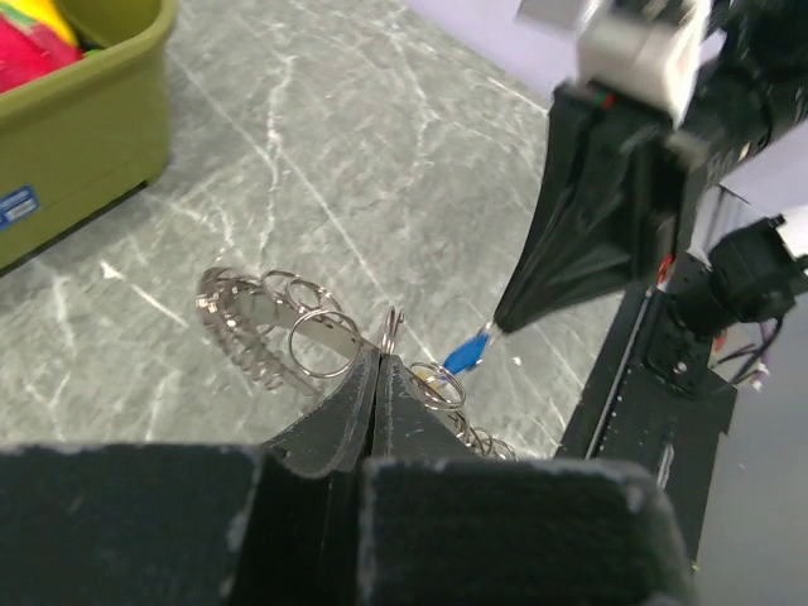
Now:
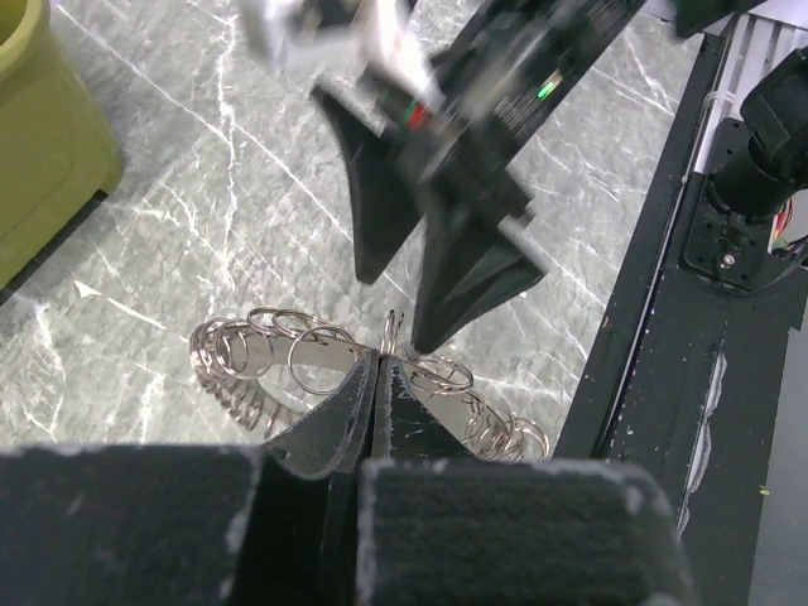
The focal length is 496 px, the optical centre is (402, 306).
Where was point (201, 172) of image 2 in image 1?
[243, 187]
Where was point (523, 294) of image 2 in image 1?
[518, 362]
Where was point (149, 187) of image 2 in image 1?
[190, 188]
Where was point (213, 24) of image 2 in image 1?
[271, 58]
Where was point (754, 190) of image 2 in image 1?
[707, 314]
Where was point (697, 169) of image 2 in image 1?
[661, 288]
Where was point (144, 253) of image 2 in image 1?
[176, 249]
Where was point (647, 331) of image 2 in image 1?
[614, 414]
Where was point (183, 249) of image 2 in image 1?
[216, 255]
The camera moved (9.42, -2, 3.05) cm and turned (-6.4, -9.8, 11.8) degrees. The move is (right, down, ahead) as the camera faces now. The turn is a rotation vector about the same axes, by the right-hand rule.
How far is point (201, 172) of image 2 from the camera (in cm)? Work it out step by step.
In image 1: (243, 187)
Lens distortion: small
Without the rotation = (243, 187) rotated by (6.4, 9.8, -11.8) degrees = (303, 160)
Shift in x = 303 − 201 = 102 px
Pixels from centre = 303 − 402 = -99 px
Depth = (focal length × move right − pixels from centre × move ahead) ÷ shift = (496 × 9.42 − (-99) × 3.05) ÷ 102 = (4672.32 − (-301.95)) ÷ 102 = 4974.27 ÷ 102 = 48.8 cm
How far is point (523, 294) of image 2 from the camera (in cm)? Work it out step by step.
In image 1: (518, 362)
Lens distortion: small
Without the rotation = (518, 362) rotated by (6.4, 9.8, -11.8) degrees = (615, 273)
Shift in x = 615 − 523 = 92 px
Pixels from centre = 615 − 402 = 213 px
Depth = (focal length × move right − pixels from centre × move ahead) ÷ shift = (496 × 9.42 − 213 × 3.05) ÷ 92 = (4672.32 − 649.65) ÷ 92 = 4022.67 ÷ 92 = 43.7 cm
